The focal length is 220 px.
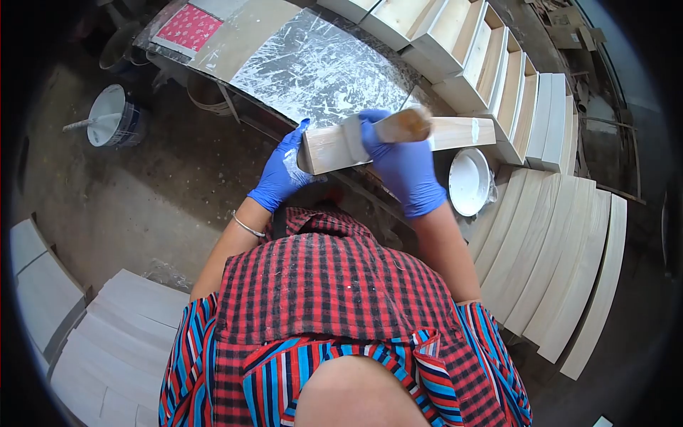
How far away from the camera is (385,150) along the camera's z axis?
22.5 cm

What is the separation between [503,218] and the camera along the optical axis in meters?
0.661

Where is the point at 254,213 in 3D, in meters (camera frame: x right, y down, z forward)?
(-0.148, -0.021, 0.330)

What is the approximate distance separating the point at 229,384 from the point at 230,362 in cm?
1.9

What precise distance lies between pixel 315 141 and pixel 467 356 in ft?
1.170

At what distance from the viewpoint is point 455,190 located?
2.164 ft

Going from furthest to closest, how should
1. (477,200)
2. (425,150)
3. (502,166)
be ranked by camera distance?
(502,166) > (477,200) > (425,150)

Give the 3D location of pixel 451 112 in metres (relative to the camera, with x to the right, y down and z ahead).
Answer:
(0.363, -0.393, 0.618)

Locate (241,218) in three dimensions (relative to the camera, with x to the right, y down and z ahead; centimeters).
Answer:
(-16.7, -1.2, 32.0)

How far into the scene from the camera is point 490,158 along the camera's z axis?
770 millimetres

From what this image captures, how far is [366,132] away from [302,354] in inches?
9.09

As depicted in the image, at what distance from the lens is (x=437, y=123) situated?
0.423 meters

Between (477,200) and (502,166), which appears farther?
(502,166)

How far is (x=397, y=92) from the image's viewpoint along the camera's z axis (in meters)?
0.522

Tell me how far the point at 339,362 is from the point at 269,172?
0.995 feet

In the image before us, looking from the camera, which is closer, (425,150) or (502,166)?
(425,150)

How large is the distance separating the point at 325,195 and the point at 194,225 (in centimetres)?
76.8

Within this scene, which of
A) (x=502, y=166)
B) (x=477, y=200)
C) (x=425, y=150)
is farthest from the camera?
(x=502, y=166)

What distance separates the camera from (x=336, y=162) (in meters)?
0.356

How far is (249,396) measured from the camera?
0.102 m

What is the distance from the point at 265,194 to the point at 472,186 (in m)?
0.667

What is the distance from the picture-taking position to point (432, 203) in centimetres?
24.6
